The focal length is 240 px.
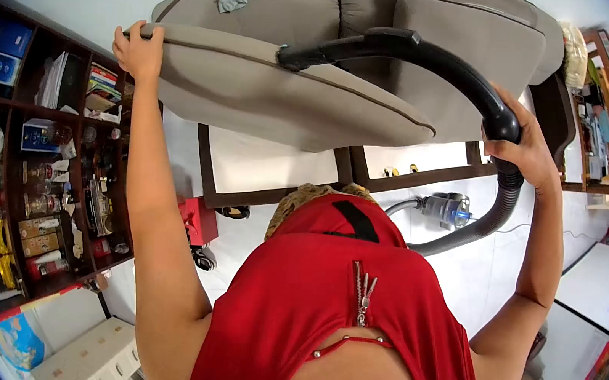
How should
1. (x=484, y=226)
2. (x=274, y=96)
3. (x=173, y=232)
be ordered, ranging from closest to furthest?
1. (x=173, y=232)
2. (x=484, y=226)
3. (x=274, y=96)

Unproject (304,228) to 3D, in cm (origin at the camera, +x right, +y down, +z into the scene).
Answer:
(0.0, 6.4, 38.6)

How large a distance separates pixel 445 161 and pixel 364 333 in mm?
1232

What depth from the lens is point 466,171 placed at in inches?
44.34

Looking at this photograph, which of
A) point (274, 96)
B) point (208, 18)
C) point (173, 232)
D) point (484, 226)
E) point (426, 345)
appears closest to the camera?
point (426, 345)

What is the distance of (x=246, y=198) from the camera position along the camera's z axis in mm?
1236

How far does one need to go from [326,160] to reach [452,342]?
1.051m

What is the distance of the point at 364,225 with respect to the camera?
37.3cm

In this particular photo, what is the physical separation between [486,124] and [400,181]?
3.409 feet

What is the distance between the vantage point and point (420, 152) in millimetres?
1181

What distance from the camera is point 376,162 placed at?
1.199 meters

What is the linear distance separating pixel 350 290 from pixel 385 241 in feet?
0.427

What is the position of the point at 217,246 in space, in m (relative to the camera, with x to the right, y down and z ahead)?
(-0.592, 0.385, 1.486)

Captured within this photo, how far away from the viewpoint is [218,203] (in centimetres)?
126.0

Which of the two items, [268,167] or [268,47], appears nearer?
[268,47]

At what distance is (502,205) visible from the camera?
10.68 inches

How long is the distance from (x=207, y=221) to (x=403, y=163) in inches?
46.07

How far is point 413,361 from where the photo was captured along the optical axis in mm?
160

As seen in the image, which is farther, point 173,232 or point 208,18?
point 208,18

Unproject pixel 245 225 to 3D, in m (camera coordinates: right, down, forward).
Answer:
(-0.377, 0.228, 1.456)

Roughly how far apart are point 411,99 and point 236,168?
2.904 feet

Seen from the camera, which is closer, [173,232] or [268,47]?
[173,232]

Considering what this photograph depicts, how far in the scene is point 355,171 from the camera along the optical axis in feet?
3.877
